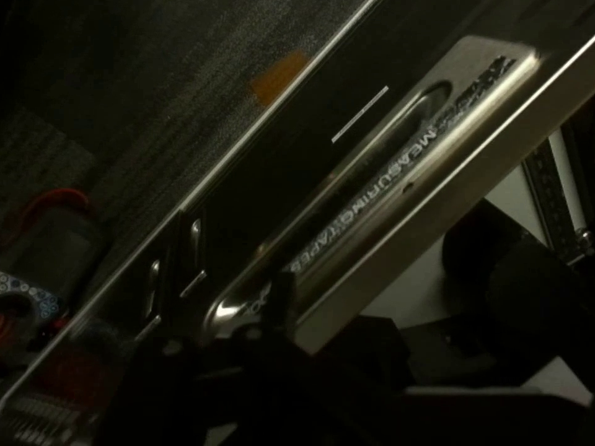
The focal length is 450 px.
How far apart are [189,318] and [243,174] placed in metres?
0.271

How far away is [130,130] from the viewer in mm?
1014

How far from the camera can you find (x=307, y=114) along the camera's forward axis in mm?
695

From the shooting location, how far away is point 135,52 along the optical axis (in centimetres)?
94.3

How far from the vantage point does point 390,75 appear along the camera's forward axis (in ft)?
1.819

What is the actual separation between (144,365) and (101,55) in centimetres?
97.3

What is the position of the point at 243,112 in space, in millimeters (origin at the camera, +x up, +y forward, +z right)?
(249, 1038, -119)

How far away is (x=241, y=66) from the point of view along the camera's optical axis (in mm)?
991

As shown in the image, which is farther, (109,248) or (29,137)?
(109,248)

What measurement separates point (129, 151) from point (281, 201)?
0.594 metres

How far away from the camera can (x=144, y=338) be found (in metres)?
0.623

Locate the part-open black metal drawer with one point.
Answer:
(462,188)

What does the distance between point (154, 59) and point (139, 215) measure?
359mm

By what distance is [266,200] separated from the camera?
609 mm

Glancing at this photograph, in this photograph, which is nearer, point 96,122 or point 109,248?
point 96,122

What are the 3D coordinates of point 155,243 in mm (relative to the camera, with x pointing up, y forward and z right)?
(-39, 879, -264)

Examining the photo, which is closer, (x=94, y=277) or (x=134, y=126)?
(x=134, y=126)

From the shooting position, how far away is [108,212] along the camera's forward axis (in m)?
1.090
